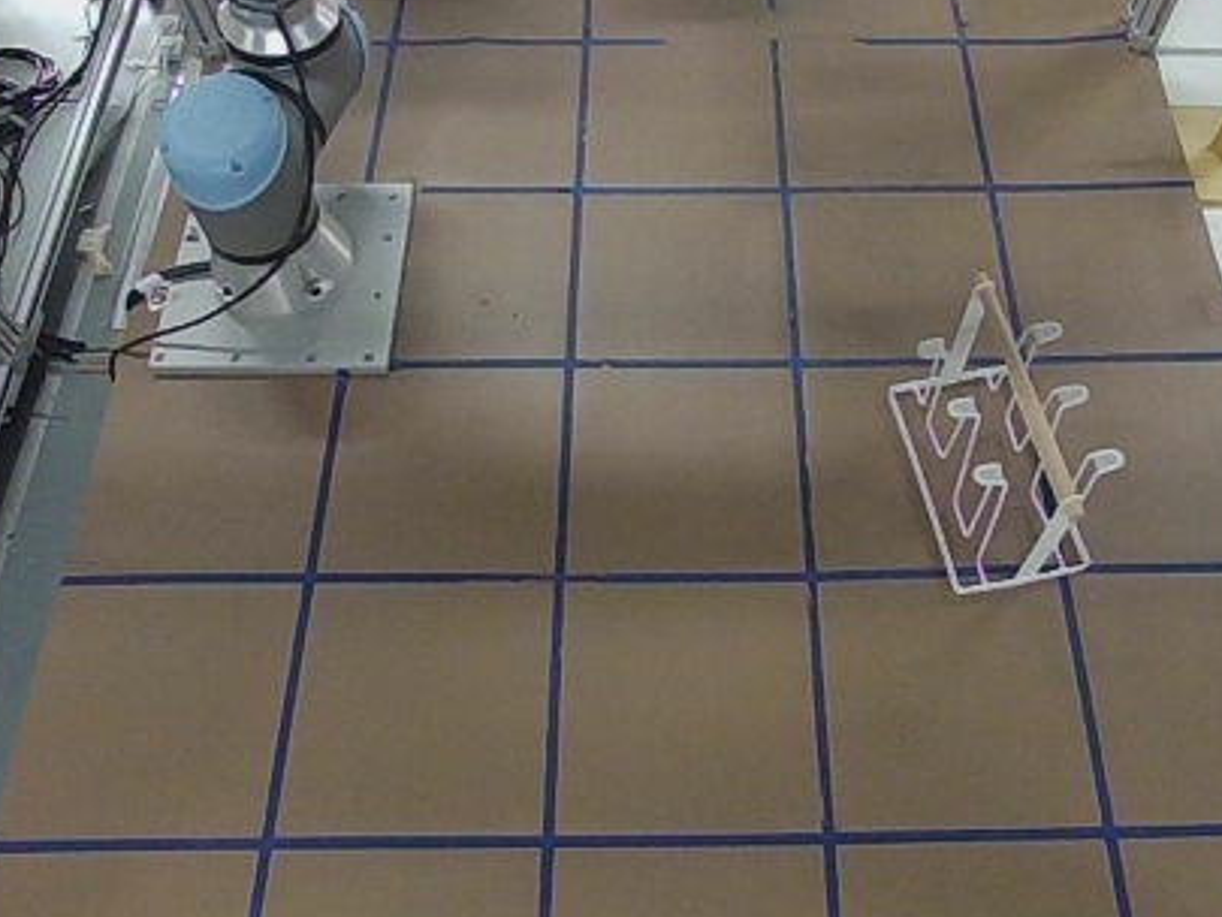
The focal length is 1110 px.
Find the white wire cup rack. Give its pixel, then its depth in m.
(982, 429), 1.140 m
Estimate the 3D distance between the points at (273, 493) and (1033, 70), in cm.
103.0
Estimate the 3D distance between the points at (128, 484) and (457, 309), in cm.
37.5
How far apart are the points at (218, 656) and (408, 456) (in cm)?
25.7
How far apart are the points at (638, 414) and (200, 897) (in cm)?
58.3
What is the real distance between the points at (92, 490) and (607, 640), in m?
0.545
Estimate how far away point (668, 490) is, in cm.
111.1
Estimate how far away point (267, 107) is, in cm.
104.1
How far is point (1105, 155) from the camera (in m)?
1.316
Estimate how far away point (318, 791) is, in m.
0.968
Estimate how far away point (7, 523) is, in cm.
197.5
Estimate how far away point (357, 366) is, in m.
1.175
